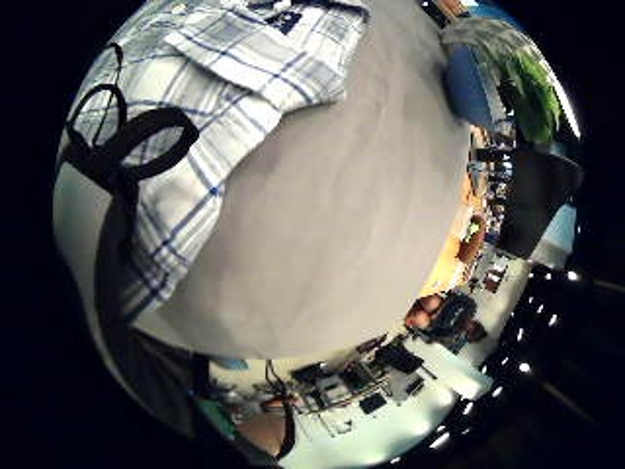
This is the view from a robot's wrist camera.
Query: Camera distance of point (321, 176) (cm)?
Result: Approximately 10.6 cm
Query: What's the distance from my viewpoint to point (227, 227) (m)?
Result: Approximately 0.090 m
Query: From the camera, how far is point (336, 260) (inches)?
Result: Approximately 5.1 in
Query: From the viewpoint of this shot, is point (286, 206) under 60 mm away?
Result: No
